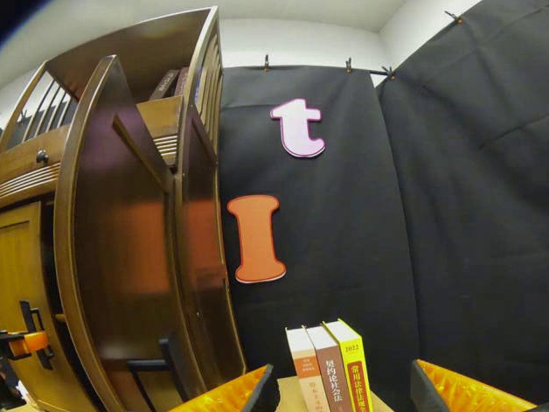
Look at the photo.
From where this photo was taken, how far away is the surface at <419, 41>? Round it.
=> About 167 cm
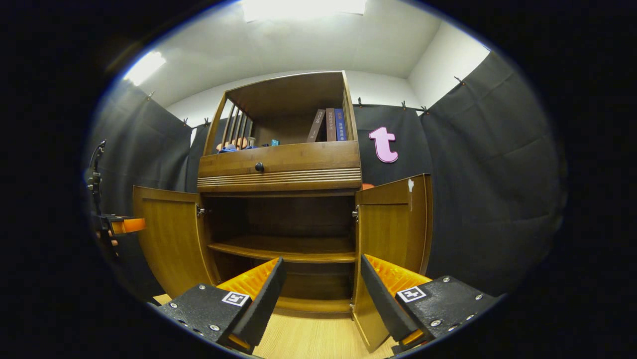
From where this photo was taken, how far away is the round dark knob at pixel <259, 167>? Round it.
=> About 43 cm
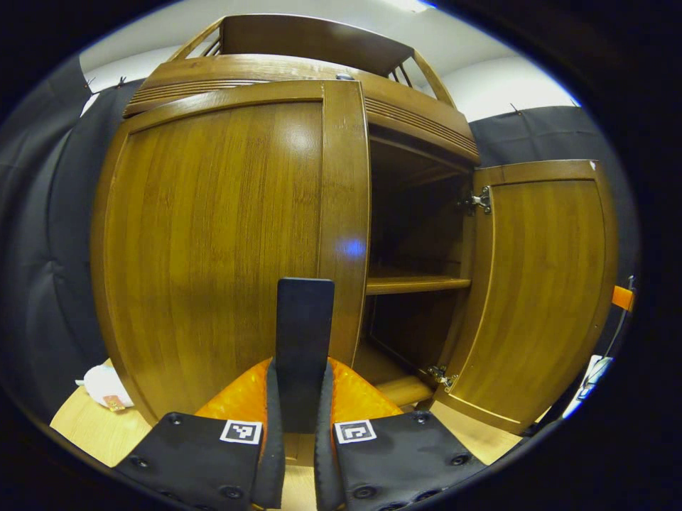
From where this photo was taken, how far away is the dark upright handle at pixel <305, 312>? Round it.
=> About 12 cm
